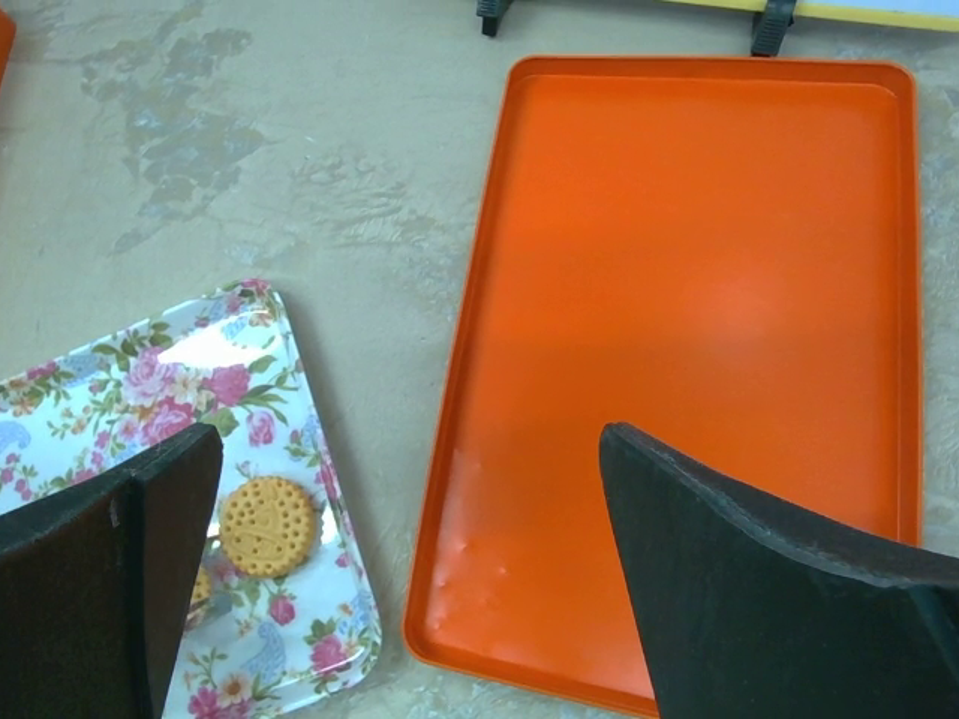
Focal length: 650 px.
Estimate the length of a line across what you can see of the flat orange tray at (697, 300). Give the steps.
True size ~ 20.6 cm
Opposite edges: (455, 339), (922, 416)
Size in pixels = sqrt((922 - 455)**2 + (416 - 339)**2) = 473 px
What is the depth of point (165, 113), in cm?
42.2
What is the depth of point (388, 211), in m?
0.366
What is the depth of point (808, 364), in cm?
29.6
